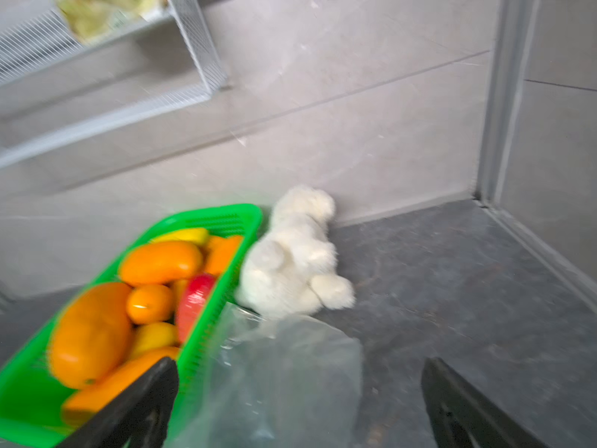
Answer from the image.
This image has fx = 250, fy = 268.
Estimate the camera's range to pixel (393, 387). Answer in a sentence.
The depth of pixel (393, 387) is 27.5 cm.
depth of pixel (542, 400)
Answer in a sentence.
The z-distance from the camera to pixel (542, 400) is 23.3 cm.
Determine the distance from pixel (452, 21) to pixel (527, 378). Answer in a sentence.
Taking depth into account, pixel (452, 21) and pixel (527, 378) are 43.3 cm apart.
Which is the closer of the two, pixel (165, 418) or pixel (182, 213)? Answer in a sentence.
When pixel (165, 418) and pixel (182, 213) are compared by distance to the camera, the closer is pixel (165, 418).
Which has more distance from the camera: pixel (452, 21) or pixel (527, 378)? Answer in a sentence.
From the camera's viewpoint, the farther of pixel (527, 378) and pixel (452, 21) is pixel (452, 21).
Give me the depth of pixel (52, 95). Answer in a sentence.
Pixel (52, 95) has a depth from the camera of 42.7 cm.
